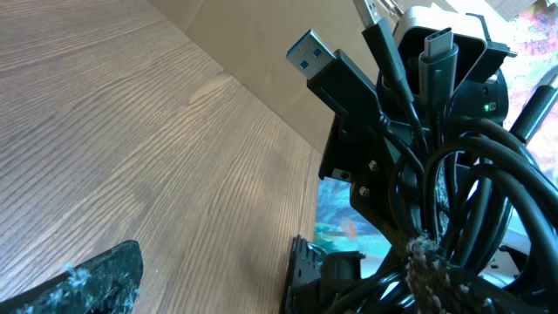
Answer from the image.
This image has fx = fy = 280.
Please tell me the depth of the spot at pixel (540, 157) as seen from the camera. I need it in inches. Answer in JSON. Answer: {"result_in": 31.5}
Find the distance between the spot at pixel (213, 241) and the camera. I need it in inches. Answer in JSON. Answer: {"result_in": 19.3}
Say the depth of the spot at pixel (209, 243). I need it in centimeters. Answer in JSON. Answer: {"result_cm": 48.2}
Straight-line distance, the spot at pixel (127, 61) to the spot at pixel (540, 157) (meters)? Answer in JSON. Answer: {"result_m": 1.105}
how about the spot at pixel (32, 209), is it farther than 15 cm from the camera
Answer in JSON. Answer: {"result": true}
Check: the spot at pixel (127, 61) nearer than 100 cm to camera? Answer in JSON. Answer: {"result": true}
